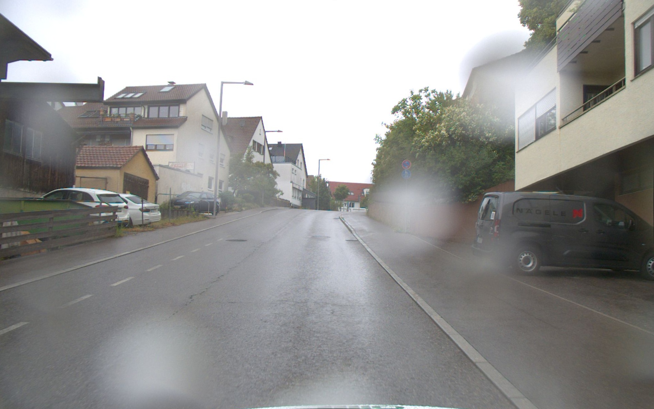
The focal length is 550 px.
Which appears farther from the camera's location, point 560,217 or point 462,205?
point 462,205

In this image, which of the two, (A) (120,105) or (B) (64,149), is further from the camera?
(A) (120,105)

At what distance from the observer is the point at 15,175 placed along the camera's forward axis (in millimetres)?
22218

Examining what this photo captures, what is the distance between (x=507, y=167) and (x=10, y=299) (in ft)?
78.3

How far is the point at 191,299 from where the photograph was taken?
829cm

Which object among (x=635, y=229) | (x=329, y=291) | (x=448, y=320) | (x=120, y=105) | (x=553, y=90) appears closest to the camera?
(x=448, y=320)

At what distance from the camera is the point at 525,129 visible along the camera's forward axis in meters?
20.7

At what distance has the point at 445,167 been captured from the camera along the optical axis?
2471 cm

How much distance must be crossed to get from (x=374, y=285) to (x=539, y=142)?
1141 cm

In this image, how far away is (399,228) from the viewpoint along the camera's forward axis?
1011 inches

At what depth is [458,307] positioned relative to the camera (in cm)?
784

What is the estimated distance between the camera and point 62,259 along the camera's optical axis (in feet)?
40.3

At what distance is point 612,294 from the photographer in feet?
30.7

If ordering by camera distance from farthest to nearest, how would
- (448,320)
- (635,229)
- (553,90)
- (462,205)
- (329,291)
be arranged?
(462,205) > (553,90) > (635,229) > (329,291) > (448,320)

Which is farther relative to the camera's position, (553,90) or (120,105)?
(120,105)

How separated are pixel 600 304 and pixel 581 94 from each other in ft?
34.1

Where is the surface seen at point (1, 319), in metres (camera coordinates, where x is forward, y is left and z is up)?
(3.82, 2.30, -0.78)

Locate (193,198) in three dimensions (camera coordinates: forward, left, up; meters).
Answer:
(34.24, 8.67, 0.15)

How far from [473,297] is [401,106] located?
19.8 meters

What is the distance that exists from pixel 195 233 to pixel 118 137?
33.0 m

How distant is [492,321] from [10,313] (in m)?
5.31

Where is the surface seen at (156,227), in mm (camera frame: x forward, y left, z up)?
(23974, 7647, -1089)

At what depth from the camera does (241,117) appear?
73.8 metres
